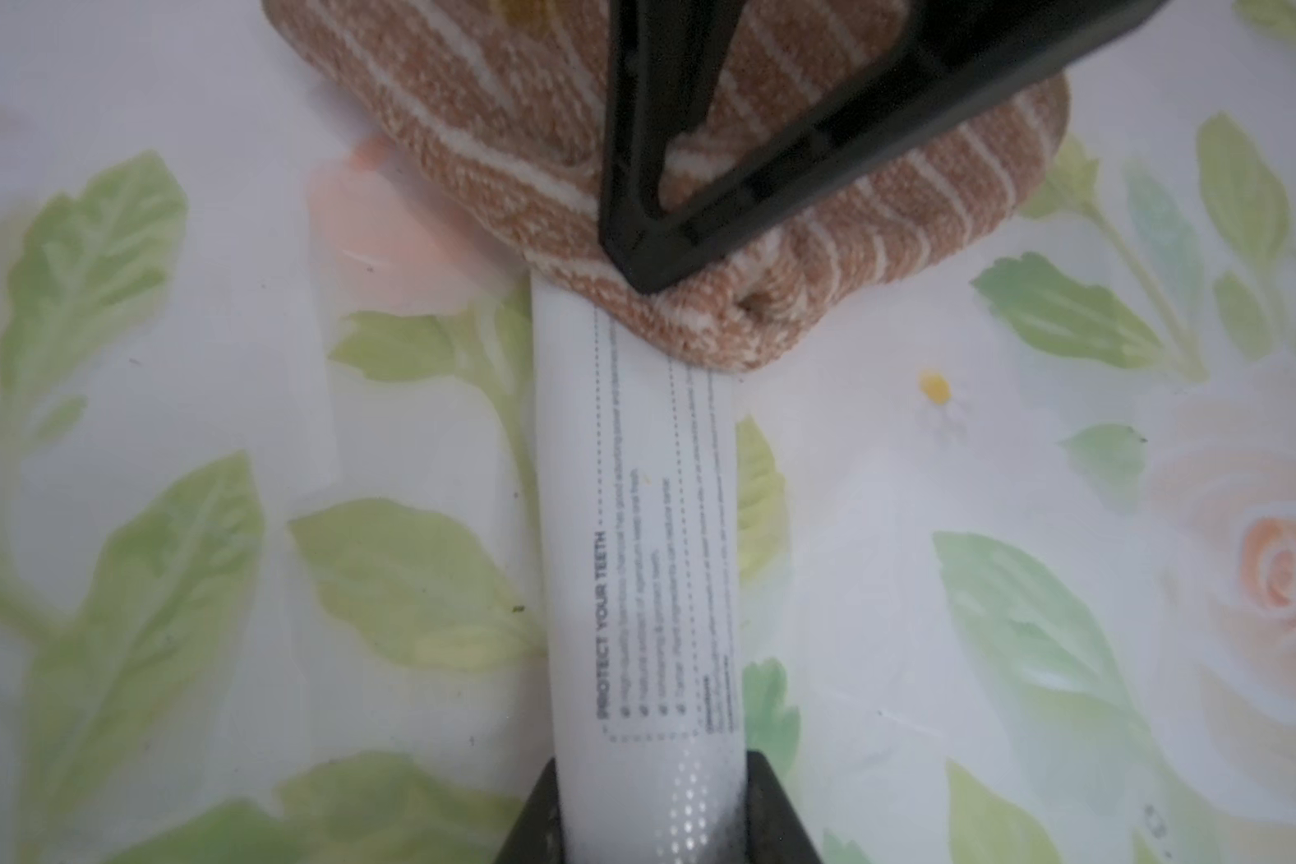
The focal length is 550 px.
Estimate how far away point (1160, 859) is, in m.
0.111
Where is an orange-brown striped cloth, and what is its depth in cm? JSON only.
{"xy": [477, 80], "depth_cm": 10.6}
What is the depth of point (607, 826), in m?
0.077
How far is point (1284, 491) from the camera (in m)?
0.139
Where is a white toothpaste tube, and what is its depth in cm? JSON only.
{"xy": [637, 460], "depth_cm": 10.0}
